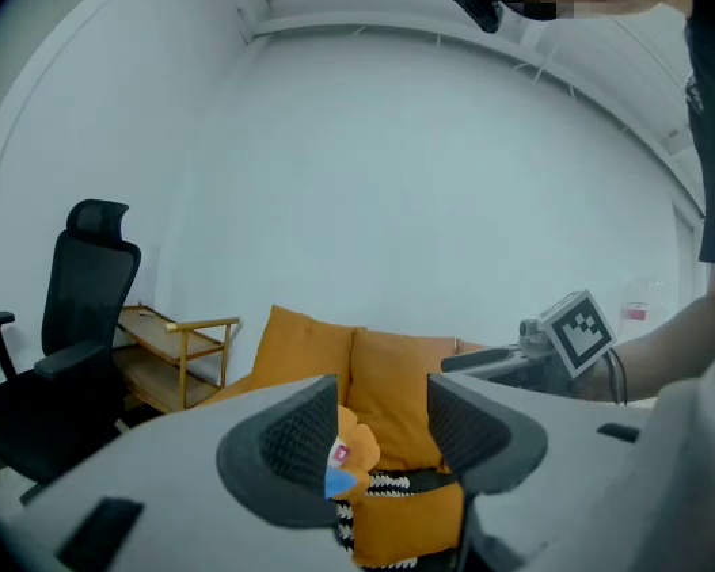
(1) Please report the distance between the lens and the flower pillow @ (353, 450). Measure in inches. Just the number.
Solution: 20.7
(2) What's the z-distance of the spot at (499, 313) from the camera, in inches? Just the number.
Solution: 29.4
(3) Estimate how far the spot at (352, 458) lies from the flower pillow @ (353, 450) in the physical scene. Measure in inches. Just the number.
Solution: 1.0
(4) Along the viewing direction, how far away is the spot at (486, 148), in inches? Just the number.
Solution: 30.1
